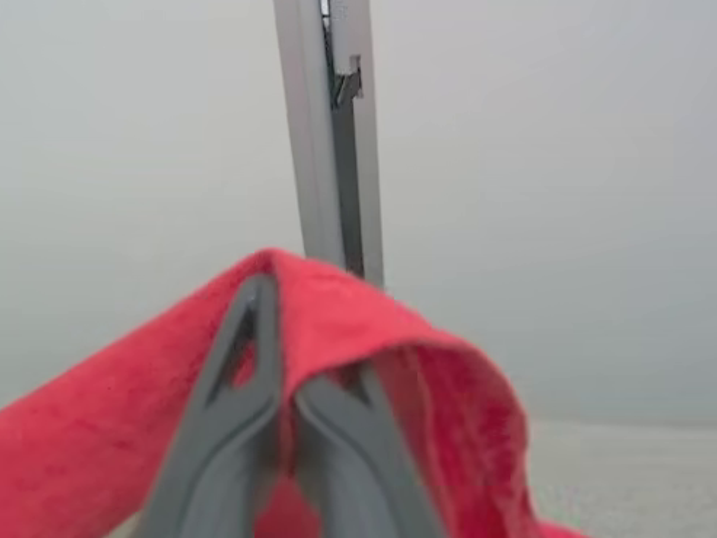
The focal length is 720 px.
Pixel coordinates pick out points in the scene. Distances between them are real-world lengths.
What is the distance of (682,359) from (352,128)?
0.354 meters

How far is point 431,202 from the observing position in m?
0.618

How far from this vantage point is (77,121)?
2.038 feet

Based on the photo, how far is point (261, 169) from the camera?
62.3cm

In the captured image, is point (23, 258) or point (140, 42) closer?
point (140, 42)

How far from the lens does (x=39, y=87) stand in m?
0.611

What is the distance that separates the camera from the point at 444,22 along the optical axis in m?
0.552

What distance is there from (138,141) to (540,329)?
398mm

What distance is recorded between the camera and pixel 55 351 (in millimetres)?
734

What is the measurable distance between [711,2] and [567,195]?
0.171 meters

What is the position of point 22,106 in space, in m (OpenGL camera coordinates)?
(-0.305, 0.148, -0.621)

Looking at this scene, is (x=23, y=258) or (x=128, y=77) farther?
(x=23, y=258)

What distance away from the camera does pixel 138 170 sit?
63.5cm

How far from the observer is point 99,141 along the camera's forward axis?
627 mm

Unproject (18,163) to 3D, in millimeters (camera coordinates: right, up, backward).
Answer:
(-321, 100, -646)

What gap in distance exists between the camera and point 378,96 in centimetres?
58.5

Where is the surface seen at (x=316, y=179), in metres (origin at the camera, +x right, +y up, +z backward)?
(-0.037, 0.079, -0.624)

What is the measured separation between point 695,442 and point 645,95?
29.4cm

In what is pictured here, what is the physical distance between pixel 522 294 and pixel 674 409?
0.178 m

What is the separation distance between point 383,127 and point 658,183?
223 millimetres
